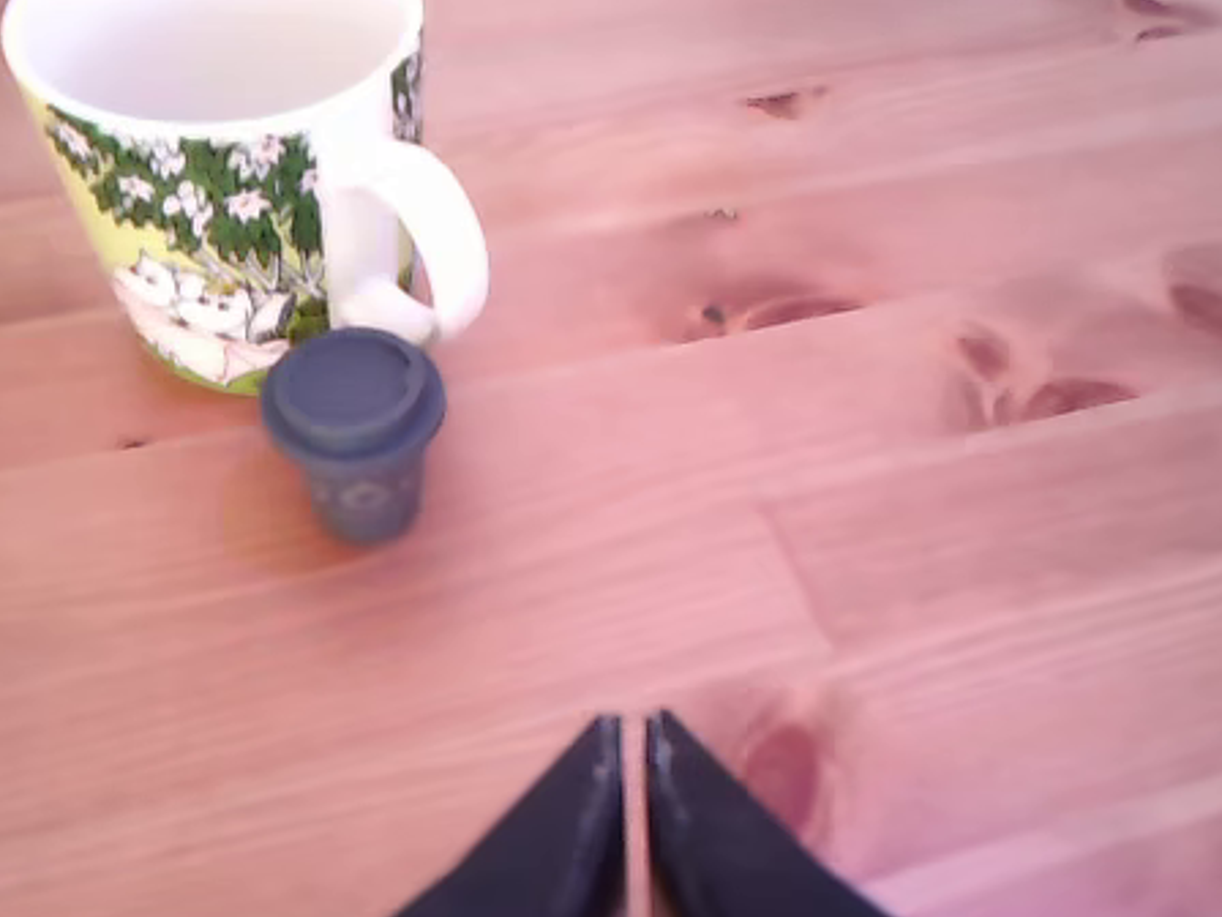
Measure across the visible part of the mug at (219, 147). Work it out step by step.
Physical span ≈ 7.3 cm
Edge pixels: (68, 190), (417, 92)
Span in pixels = √((417 − 68)² + (190 − 92)²) = 362 px
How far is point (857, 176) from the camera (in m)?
0.36
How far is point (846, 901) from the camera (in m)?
0.09
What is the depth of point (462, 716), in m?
0.24
